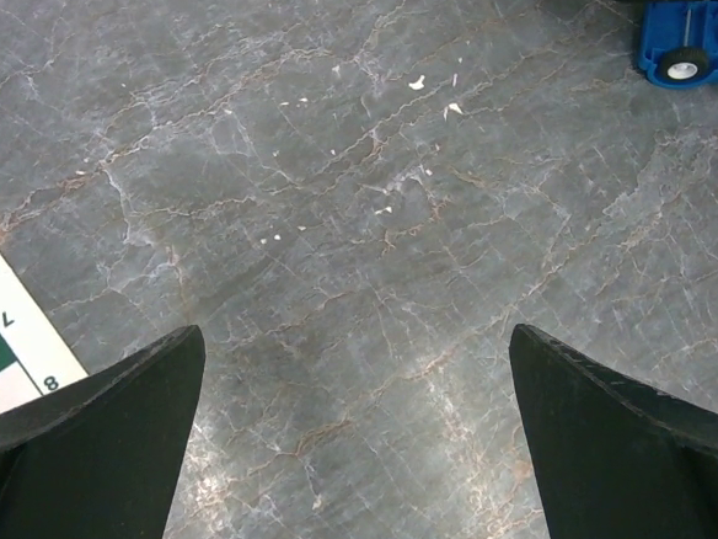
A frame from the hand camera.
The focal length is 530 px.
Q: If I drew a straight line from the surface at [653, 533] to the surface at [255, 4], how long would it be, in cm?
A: 30.3cm
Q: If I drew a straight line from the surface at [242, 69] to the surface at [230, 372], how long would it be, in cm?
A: 16.0cm
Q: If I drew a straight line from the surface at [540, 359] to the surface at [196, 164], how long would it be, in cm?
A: 21.0cm
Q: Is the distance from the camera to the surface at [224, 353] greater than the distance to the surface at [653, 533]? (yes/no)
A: Yes
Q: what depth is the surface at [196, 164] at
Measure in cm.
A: 27.5cm
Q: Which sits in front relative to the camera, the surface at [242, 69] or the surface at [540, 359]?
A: The surface at [540, 359]
